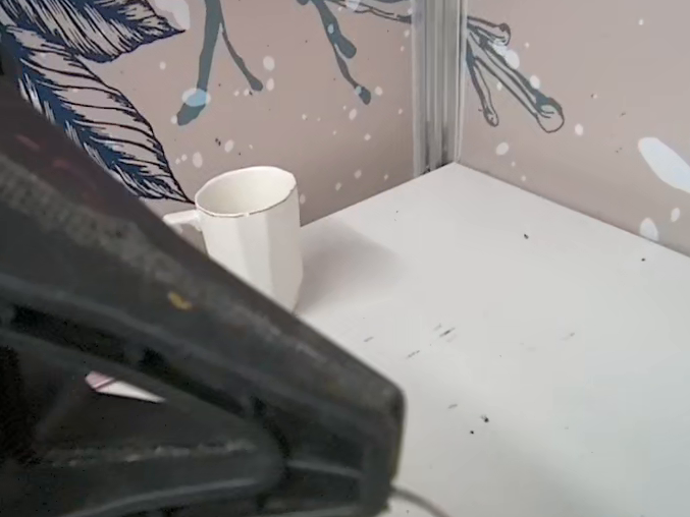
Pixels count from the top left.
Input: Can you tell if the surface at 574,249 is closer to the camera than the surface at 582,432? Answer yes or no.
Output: no
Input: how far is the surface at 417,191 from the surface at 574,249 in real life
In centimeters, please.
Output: approximately 18.9 centimeters
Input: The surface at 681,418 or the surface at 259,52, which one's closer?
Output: the surface at 681,418
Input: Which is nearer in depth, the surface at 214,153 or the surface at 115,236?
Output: the surface at 115,236
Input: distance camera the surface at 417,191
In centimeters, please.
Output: approximately 79.4 centimeters
